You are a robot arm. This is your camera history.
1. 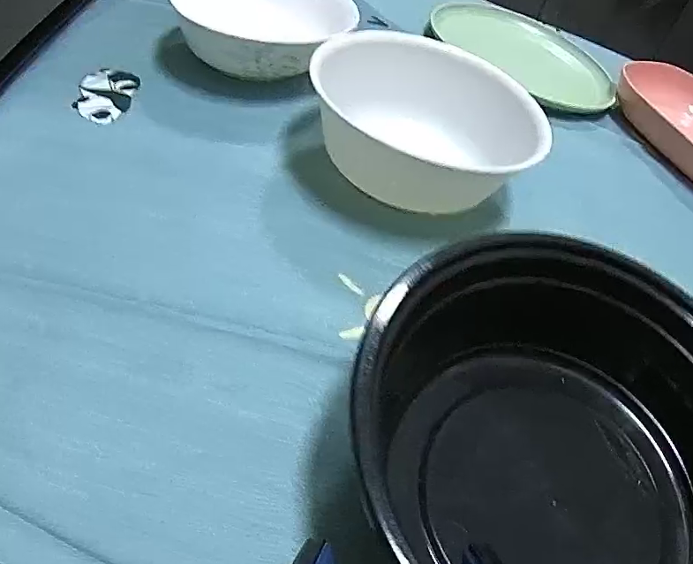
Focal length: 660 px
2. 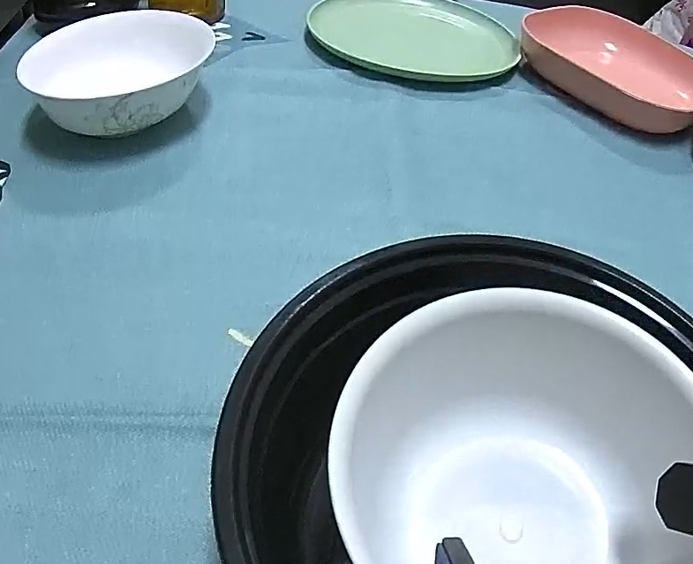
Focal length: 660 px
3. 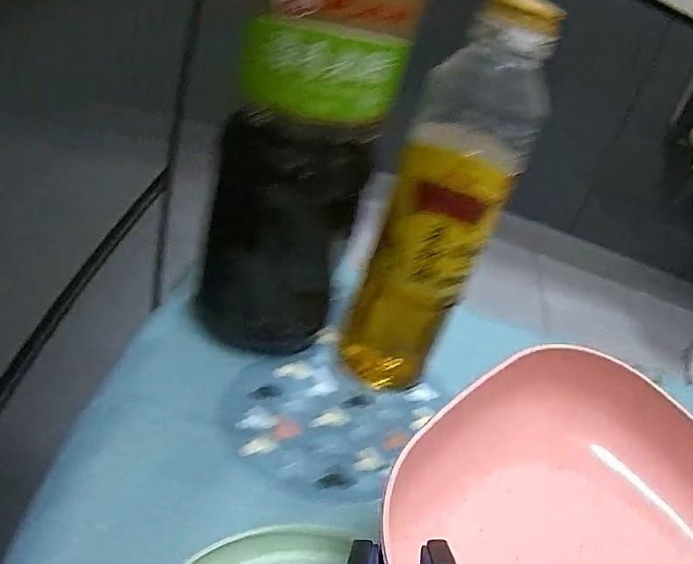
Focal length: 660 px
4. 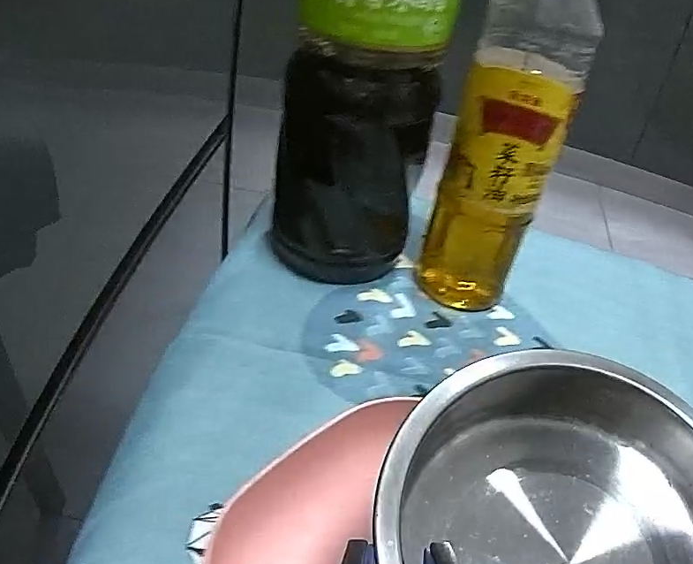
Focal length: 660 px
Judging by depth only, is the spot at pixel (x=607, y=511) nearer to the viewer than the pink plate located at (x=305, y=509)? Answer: Yes
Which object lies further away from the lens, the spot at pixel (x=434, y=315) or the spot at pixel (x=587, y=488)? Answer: The spot at pixel (x=434, y=315)
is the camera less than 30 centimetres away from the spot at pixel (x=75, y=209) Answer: No
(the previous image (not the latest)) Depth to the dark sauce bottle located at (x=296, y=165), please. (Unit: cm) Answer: 29.4 centimetres
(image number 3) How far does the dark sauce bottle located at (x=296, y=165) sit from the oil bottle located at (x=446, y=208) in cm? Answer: 6.9 centimetres
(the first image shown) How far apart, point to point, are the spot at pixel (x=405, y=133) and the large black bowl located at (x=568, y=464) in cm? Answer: 19.3 centimetres
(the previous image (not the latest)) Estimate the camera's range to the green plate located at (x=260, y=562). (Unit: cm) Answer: 24.7 centimetres
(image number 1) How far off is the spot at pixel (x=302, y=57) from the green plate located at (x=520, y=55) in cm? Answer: 20.5 centimetres
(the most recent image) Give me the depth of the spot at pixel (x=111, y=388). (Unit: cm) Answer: 50.2 centimetres
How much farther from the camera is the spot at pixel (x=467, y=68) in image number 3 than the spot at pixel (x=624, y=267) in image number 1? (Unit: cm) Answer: 5.1 centimetres
